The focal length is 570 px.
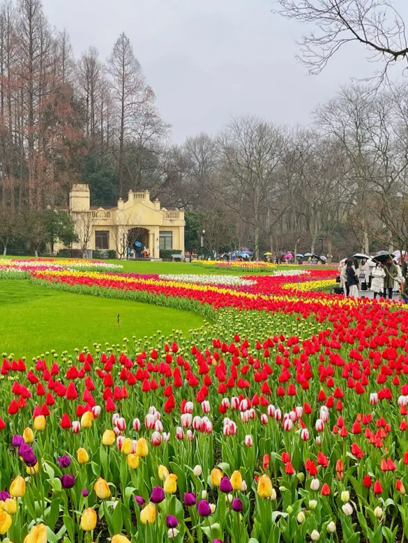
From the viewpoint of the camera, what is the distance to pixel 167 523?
218cm

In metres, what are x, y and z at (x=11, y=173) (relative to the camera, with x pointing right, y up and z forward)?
(-15.85, 8.10, 47.13)

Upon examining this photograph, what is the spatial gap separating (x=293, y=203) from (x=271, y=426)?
2080 inches

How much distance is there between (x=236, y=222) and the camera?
59.9m

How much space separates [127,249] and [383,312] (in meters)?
40.2

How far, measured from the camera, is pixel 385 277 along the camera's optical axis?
16551 millimetres

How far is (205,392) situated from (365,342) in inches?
103

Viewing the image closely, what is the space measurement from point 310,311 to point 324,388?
15.9 feet

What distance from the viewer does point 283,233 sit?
219 ft

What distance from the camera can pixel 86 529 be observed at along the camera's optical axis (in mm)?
1956

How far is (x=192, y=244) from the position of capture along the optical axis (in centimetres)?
5536

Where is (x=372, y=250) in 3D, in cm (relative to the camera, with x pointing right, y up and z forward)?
(1715, 214, 5864)

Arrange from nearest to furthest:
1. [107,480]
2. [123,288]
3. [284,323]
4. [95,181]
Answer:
[107,480] → [284,323] → [123,288] → [95,181]

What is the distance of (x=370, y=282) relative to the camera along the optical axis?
2200 centimetres

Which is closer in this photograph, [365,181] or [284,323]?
[284,323]

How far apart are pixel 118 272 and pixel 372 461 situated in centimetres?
2147

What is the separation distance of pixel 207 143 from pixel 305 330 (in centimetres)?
6316

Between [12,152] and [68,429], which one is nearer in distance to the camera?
[68,429]

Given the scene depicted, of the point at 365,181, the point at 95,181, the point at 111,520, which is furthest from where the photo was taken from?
the point at 95,181

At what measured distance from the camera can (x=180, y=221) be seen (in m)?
52.7

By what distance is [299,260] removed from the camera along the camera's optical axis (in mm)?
53746

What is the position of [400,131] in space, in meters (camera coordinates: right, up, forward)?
(13.74, 9.79, 40.13)

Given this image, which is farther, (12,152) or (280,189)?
(280,189)
